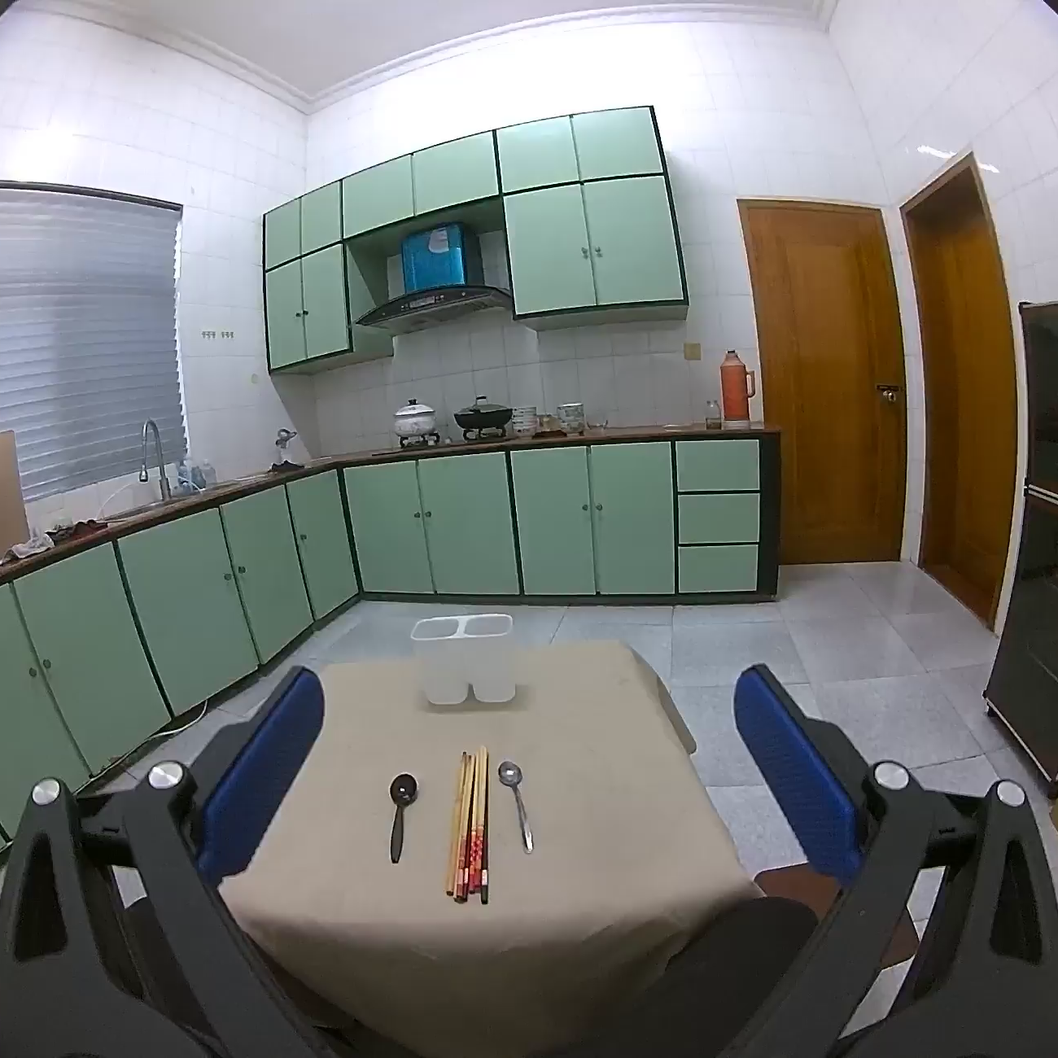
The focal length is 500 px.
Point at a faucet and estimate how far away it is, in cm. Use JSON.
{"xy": [146, 420], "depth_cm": 180.4}
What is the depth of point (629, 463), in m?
2.093
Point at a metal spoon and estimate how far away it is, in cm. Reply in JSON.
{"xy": [508, 773], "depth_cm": 58.3}
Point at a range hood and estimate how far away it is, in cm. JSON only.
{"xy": [417, 310], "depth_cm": 225.4}
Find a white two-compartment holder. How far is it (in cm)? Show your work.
Pixel: (457, 652)
Edge pixels: (420, 661), (511, 657)
Apparent size = √((511 − 420)² + (661 − 657)²) = 91 px
Physical size ≈ 13.8 cm
Depth = focal length × physical size ÷ apparent size = 500 × 13.8 ÷ 91 = 75.8 cm
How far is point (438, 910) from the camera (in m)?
0.379
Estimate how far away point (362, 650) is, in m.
2.068
